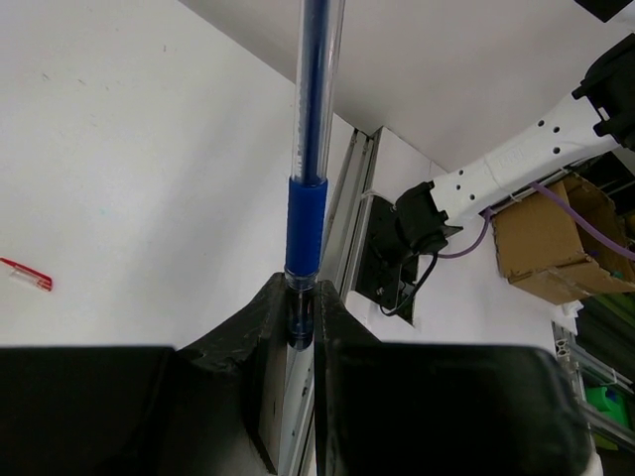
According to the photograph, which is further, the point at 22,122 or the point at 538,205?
the point at 538,205

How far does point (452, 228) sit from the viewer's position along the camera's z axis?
50.2cm

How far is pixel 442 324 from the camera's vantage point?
63.9cm

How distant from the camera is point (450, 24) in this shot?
62.2 cm

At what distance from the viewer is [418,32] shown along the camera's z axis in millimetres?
644

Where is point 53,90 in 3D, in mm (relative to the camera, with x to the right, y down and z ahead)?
(-313, -179, 456)

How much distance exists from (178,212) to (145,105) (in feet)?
0.538

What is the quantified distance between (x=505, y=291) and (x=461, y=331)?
0.194m

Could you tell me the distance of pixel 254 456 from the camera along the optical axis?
0.080 meters

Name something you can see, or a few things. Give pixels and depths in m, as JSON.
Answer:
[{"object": "smooth white table", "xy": [150, 149], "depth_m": 0.493}, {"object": "blue pen", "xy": [306, 203], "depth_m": 0.113}]

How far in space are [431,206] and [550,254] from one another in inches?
14.35

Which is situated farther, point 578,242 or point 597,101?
point 578,242

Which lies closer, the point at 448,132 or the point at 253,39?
the point at 253,39

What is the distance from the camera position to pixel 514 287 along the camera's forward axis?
0.808 meters

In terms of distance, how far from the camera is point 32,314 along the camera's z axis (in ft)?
1.150

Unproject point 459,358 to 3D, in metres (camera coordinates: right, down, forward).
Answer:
(0.012, 0.010, 0.033)

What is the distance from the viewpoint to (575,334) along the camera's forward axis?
0.861 metres

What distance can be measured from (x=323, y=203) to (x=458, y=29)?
2.125 ft
